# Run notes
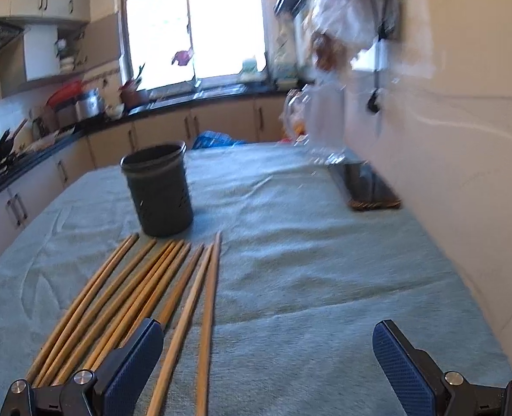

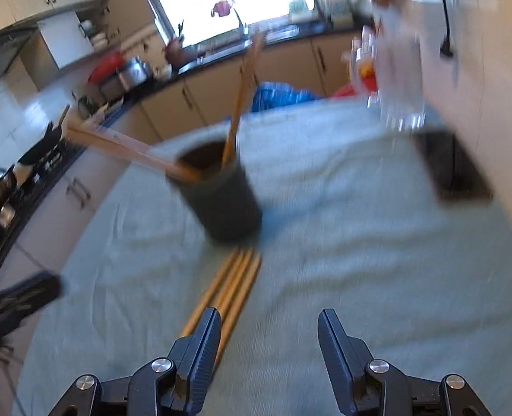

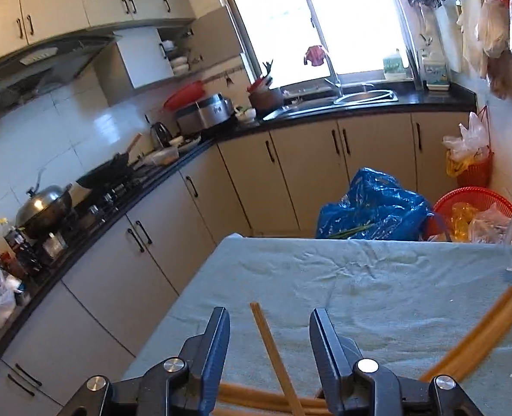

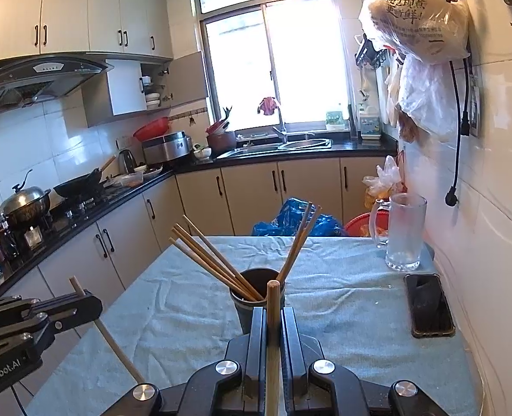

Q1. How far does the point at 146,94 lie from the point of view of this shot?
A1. It's roughly 1881 millimetres from the lens.

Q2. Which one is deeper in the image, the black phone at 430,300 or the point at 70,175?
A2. That would be the point at 70,175.

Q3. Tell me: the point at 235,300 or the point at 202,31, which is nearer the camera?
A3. The point at 235,300 is closer.

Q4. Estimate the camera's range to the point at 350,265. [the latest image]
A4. Around 539 millimetres.

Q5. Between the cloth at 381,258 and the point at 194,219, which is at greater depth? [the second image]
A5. It's the point at 194,219.

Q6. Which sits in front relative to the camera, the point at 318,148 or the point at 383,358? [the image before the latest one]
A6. The point at 383,358 is closer.

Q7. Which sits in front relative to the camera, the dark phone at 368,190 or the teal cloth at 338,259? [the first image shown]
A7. It looks like the teal cloth is nearer.

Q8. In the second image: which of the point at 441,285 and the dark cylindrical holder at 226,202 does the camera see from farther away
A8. Farther: the dark cylindrical holder at 226,202

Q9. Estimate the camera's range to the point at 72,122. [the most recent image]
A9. Maybe 1453 millimetres.

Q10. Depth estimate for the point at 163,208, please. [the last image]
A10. It's 1646 millimetres away.

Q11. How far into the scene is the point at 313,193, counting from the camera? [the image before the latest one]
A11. Roughly 1473 millimetres from the viewpoint.

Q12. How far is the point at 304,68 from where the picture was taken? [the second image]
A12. Roughly 1241 millimetres from the viewpoint.

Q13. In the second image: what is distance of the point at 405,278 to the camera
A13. The camera is 202 millimetres from the point at 405,278.

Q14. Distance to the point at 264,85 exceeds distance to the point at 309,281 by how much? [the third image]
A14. Approximately 1157 millimetres.

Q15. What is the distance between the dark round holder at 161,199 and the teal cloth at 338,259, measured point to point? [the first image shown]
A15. Around 207 millimetres, point to point.

